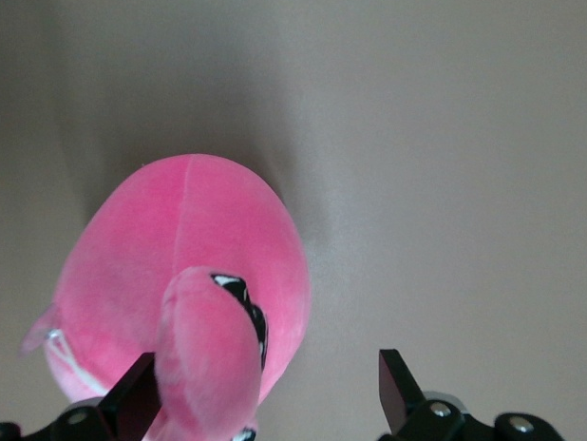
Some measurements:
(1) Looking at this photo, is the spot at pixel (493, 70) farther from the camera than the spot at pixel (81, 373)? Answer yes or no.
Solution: Yes.
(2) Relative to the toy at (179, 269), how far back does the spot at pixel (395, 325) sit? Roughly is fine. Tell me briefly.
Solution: by 16 centimetres
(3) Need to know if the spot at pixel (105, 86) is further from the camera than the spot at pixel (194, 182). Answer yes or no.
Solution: Yes.
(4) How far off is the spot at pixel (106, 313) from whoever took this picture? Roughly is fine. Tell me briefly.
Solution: Roughly 16 centimetres.
